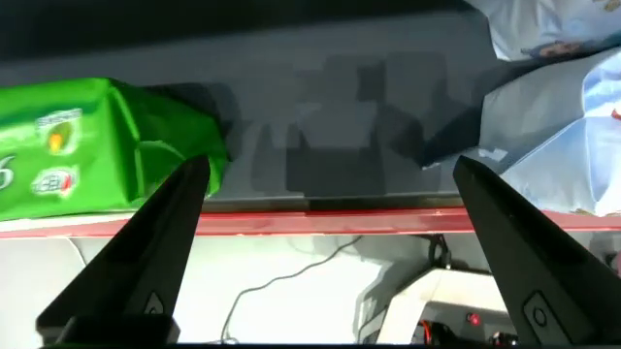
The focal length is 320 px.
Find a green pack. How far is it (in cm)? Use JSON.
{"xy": [87, 145], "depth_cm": 14.6}
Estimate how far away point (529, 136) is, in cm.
15.0
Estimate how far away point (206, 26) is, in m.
0.257
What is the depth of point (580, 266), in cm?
7.4
